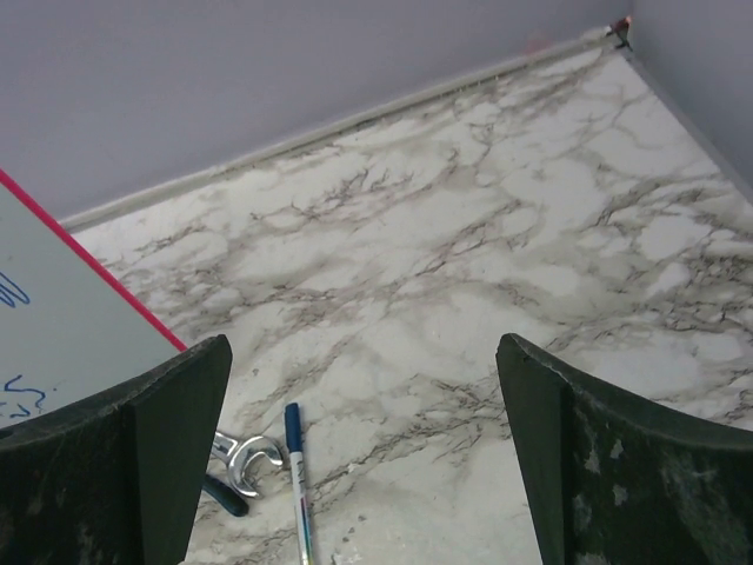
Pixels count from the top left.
gripper has to go left to reach the blue cap at (294, 434)? Yep.
What depth would a depth sensor at the camera report for the blue cap at (294, 434)? Approx. 15.1 inches.
